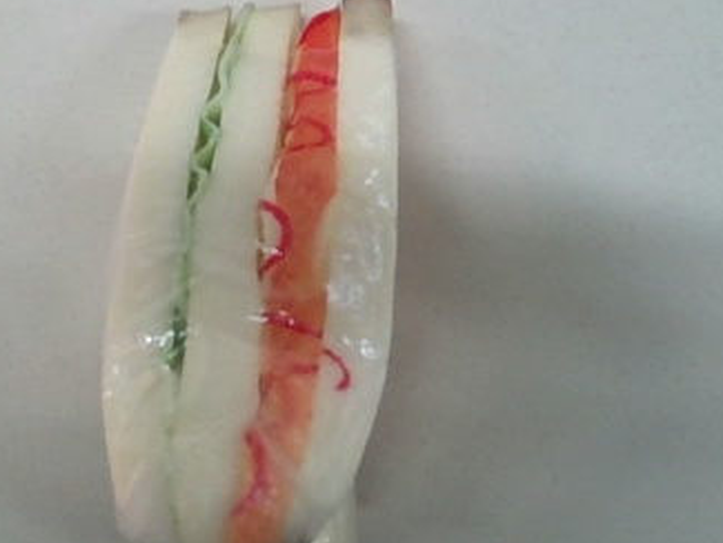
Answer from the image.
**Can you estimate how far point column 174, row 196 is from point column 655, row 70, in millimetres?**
That's roughly 121 millimetres.

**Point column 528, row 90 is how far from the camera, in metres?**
Roughly 0.21 metres.

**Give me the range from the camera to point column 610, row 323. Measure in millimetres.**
I'd say 223 millimetres.

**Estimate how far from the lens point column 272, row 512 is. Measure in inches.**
Roughly 5 inches.

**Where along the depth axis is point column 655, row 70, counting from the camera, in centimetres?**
Its depth is about 20 centimetres.

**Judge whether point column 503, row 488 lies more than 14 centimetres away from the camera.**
yep

